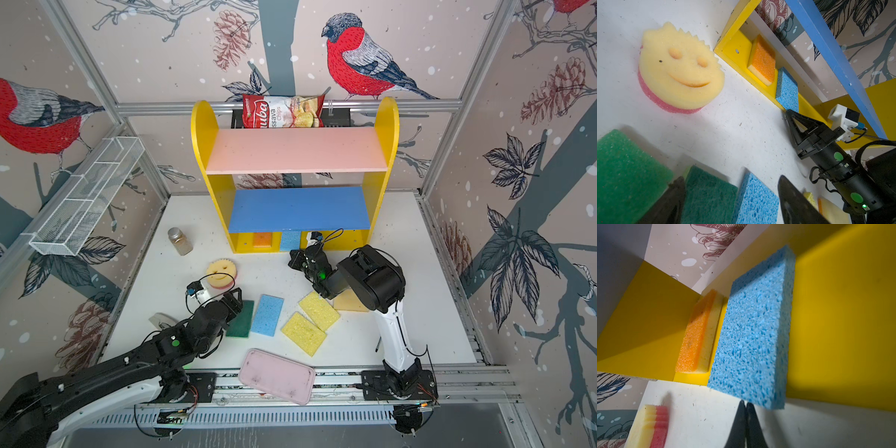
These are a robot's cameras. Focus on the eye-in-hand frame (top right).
Measured from the fingertips, the green sponge at 707,193 is 6.5 cm away.
